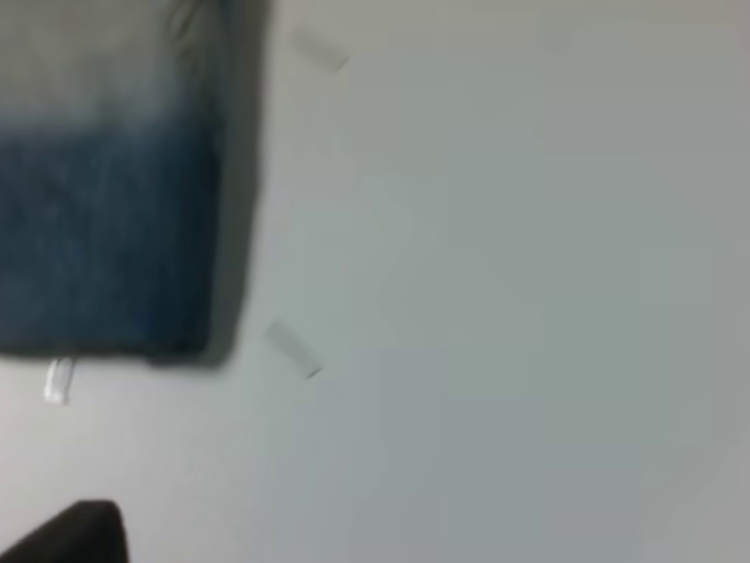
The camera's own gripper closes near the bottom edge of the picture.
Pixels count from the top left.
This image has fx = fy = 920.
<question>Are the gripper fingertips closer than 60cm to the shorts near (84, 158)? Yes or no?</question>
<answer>Yes.</answer>
